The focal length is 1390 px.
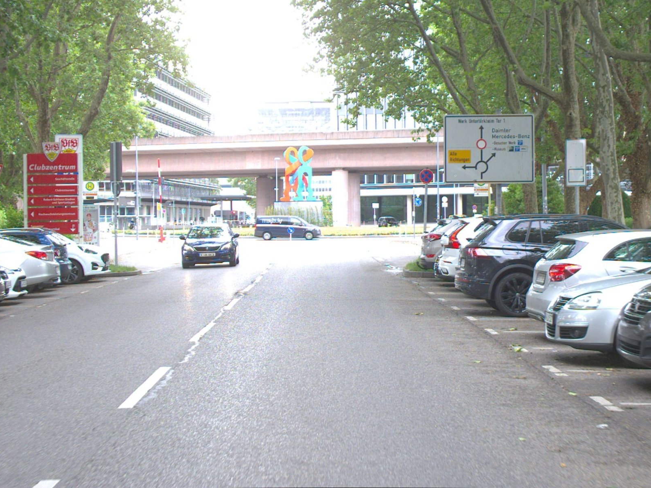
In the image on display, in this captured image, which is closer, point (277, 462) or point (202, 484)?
point (202, 484)

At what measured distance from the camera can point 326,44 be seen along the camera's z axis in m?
50.3

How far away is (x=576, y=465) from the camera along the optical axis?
8.84 meters

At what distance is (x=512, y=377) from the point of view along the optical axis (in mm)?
13661

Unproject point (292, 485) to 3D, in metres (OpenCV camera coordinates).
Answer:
(-0.19, 1.39, 8.09)

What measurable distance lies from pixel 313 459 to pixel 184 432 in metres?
1.51

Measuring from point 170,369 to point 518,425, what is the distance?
16.3 feet

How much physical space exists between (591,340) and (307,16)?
1419 inches

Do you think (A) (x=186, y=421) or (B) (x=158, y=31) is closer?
(A) (x=186, y=421)

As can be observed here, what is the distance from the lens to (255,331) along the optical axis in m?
19.1

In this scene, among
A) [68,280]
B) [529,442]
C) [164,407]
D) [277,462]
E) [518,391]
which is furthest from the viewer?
[68,280]

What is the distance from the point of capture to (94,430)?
33.6 feet

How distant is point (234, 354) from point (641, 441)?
22.4ft

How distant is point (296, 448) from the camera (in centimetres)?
949

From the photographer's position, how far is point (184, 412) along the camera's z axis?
36.5 feet

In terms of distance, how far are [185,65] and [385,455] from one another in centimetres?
4957

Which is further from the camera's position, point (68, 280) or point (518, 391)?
point (68, 280)

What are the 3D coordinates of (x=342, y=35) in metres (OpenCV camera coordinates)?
(0.63, -7.50, 50.42)

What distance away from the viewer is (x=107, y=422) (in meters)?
10.6

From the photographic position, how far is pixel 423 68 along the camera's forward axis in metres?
60.2

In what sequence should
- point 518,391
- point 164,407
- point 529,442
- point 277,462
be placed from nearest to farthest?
point 277,462
point 529,442
point 164,407
point 518,391

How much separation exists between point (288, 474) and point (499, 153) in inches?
1211

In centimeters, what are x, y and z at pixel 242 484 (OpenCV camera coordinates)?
(-48, 139, 811)
